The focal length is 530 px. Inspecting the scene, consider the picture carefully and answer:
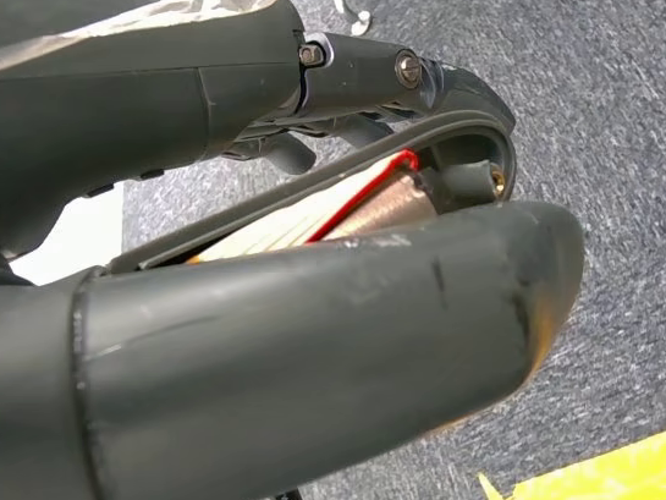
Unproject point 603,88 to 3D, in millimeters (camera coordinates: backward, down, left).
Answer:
(-698, -222, -372)

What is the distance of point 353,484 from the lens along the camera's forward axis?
822 mm

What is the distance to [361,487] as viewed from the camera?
81.1 cm

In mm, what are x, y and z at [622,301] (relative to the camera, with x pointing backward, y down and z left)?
(-605, 61, -346)

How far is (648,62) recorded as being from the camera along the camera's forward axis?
661 mm

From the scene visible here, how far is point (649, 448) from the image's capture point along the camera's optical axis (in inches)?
21.47

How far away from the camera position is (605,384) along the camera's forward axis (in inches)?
23.44

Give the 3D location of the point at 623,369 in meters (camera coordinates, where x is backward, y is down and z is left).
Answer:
(-0.584, 0.138, -0.335)

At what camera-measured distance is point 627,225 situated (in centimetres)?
62.4

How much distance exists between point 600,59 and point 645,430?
494 mm

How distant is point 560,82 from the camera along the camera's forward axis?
0.75 meters

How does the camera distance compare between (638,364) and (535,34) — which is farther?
(535,34)

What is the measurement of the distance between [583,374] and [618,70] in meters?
0.41

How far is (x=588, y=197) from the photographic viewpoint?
670 mm

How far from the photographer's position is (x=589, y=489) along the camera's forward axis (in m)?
0.58

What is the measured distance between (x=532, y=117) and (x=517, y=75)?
87 mm

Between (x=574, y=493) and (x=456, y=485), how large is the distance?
163 millimetres

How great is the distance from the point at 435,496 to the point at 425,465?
0.04m

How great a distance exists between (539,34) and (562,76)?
0.10 metres
